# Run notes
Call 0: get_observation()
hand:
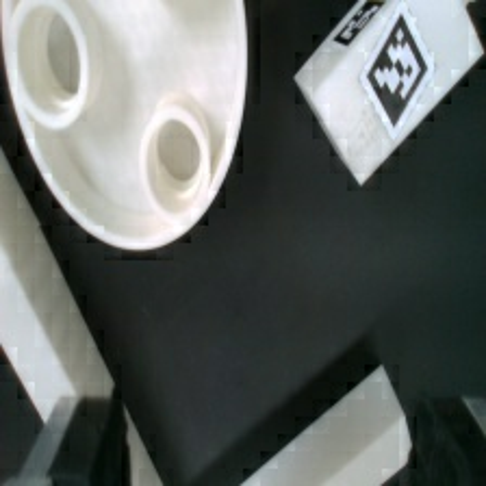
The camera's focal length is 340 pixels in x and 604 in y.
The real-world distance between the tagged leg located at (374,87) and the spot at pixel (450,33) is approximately 0.035 meters.
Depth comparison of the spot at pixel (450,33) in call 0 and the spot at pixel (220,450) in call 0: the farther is the spot at pixel (220,450) in call 0.
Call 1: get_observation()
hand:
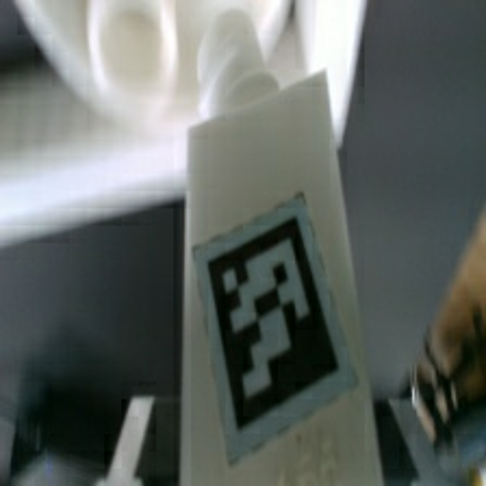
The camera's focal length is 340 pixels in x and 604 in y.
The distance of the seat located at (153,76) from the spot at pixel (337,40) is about 0.082 meters.
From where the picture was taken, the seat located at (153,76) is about 0.151 meters away.
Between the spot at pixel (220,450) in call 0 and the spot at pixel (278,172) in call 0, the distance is 0.114 meters.
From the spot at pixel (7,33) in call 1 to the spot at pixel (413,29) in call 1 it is 0.210 meters.
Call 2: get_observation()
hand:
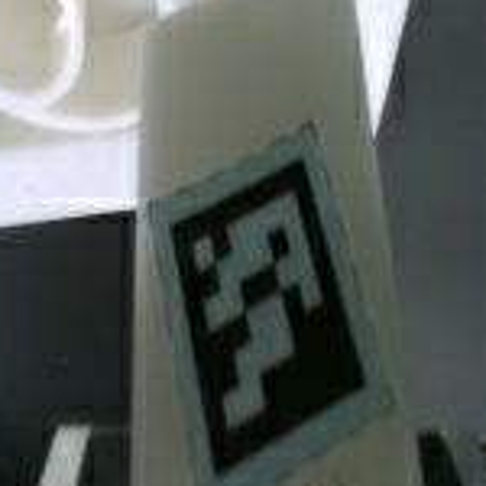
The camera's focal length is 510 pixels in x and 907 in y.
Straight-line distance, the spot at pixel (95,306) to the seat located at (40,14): 0.114 meters.
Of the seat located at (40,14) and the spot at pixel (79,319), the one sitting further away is the spot at pixel (79,319).
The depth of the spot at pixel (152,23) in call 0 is 0.161 meters.
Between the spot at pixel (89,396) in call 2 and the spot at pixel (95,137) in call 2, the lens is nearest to the spot at pixel (95,137) in call 2.
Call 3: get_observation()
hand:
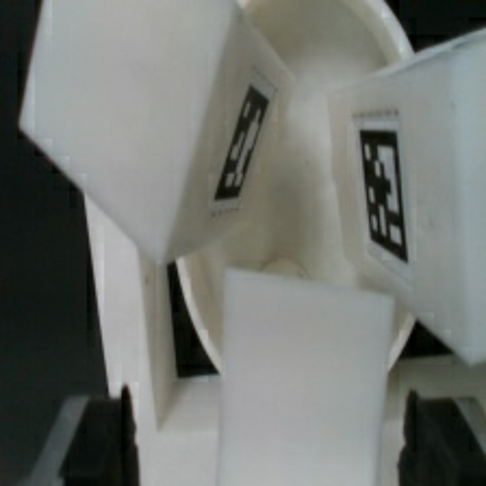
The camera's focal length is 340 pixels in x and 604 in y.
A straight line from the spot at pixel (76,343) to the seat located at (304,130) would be 0.134 meters long.
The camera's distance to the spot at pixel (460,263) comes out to 0.068 meters.
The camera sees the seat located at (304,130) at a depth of 0.147 meters.
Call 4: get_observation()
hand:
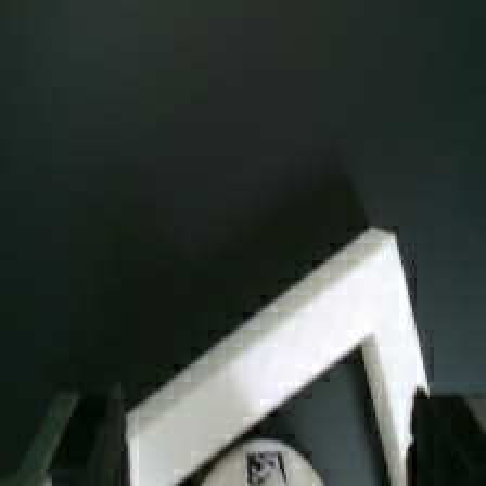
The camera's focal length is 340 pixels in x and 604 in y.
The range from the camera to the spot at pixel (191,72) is 0.188 meters.
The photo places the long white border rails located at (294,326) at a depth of 0.167 meters.
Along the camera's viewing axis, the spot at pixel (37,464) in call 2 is 0.312 meters out.
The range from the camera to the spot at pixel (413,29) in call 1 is 0.199 meters.
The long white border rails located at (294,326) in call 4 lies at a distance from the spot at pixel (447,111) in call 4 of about 0.115 meters.
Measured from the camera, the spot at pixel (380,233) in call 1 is 0.302 meters away.
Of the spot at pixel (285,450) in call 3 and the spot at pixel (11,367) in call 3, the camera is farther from the spot at pixel (11,367) in call 3.
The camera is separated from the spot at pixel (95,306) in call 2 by 0.242 meters.
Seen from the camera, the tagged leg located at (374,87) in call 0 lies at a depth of 0.153 meters.
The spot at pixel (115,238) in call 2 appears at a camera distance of 0.220 meters.
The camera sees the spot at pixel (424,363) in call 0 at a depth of 0.232 meters.
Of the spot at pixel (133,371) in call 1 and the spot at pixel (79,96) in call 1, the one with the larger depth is the spot at pixel (133,371) in call 1.
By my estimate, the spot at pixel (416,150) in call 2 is 0.224 meters from the camera.
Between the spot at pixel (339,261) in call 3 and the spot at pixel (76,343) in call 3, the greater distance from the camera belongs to the spot at pixel (76,343) in call 3.
